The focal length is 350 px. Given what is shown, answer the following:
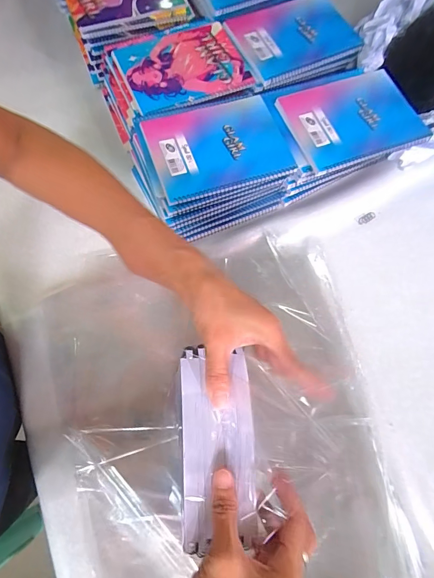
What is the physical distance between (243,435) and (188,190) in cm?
33.5

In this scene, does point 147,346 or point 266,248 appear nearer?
point 147,346

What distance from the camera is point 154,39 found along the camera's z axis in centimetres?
60.3

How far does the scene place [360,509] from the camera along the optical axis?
0.47 meters

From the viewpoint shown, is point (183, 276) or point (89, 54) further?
point (89, 54)

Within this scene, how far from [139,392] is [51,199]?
0.29 m

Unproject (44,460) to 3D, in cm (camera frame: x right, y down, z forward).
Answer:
(-22.7, 22.3, 42.2)

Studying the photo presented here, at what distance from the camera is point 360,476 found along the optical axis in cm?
48.6

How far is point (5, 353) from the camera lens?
0.46m

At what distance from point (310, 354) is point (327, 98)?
413 mm

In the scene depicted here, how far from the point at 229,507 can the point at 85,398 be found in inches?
11.16

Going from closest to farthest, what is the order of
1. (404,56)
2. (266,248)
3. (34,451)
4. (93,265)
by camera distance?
(34,451) < (93,265) < (266,248) < (404,56)

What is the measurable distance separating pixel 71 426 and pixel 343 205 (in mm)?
557

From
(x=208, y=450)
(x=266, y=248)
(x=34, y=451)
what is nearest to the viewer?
(x=208, y=450)

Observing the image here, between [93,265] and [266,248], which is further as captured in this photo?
[266,248]

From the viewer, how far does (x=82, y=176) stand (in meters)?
0.30

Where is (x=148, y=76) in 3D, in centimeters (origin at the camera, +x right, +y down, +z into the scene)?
(-12.0, -35.2, 57.7)

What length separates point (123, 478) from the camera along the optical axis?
434 millimetres

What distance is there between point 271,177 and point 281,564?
452mm

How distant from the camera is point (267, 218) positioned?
1.971ft

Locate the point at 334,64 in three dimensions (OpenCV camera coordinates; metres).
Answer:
(0.195, -0.389, 0.653)

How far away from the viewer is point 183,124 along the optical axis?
527mm

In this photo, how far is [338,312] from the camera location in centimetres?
57.0
